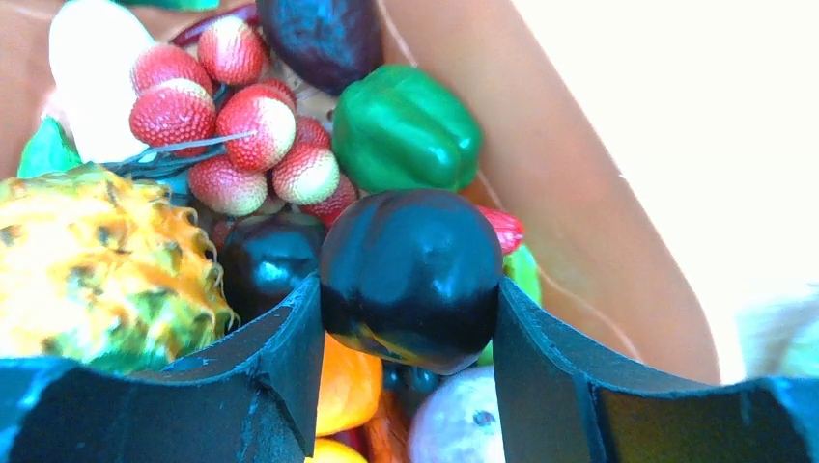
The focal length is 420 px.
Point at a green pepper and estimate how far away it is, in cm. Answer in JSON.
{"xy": [406, 129], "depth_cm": 22.5}
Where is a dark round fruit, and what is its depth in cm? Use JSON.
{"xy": [410, 275], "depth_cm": 11.5}
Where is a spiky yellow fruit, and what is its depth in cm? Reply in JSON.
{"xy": [97, 260], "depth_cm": 14.0}
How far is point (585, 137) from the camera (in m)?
0.172
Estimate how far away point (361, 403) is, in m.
0.186
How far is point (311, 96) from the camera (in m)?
0.299
